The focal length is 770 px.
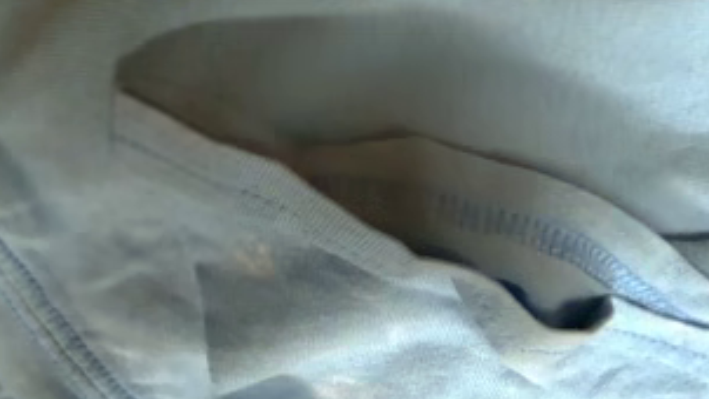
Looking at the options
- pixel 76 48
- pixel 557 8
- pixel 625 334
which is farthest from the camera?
pixel 625 334

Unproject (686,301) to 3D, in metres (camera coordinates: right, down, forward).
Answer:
(0.074, 0.023, 0.187)

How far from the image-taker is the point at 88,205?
15.0cm

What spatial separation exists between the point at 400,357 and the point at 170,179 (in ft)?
0.217

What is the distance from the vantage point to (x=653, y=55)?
165 millimetres

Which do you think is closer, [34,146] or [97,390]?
[34,146]

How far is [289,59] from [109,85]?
0.038m

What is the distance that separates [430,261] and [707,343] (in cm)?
7.4

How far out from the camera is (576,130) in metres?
0.172

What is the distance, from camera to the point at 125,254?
158 mm

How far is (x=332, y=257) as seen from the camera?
161 millimetres

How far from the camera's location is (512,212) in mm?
176

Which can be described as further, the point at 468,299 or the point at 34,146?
the point at 468,299

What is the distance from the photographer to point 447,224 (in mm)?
175

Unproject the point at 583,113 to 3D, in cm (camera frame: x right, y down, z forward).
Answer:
(4.8, -1.8, 17.0)

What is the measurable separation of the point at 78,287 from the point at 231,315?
34 mm

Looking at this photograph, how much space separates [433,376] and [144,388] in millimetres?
66

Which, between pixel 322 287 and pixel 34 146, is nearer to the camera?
pixel 34 146

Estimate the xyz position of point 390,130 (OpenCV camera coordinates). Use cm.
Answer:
(0.7, -1.5, 16.8)

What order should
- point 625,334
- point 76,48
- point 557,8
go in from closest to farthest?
point 76,48
point 557,8
point 625,334

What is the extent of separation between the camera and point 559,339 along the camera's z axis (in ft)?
0.593

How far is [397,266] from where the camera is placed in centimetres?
16.3
